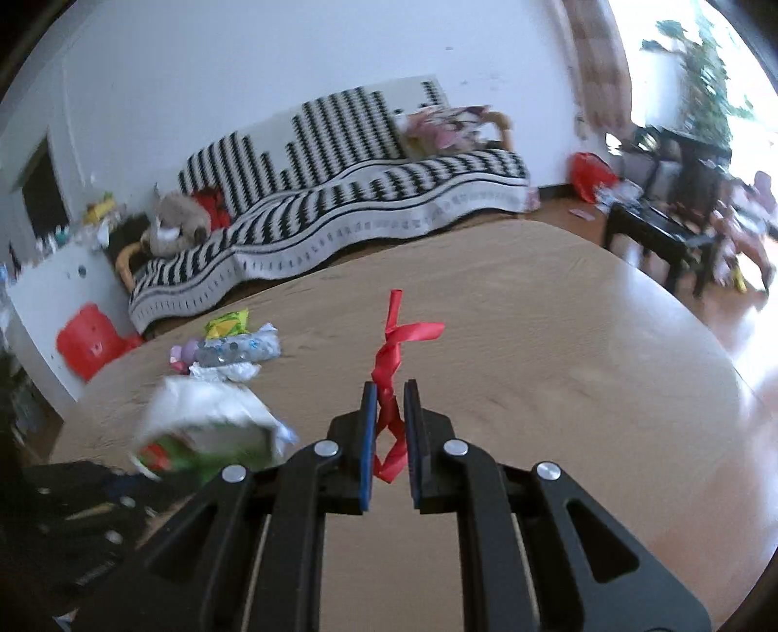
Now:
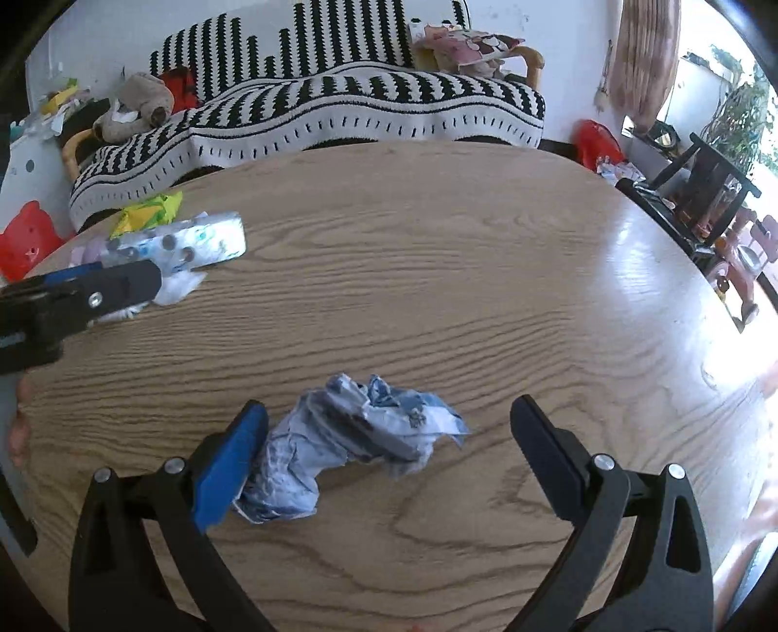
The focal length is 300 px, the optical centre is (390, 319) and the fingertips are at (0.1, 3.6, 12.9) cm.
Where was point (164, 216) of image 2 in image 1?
[240, 326]
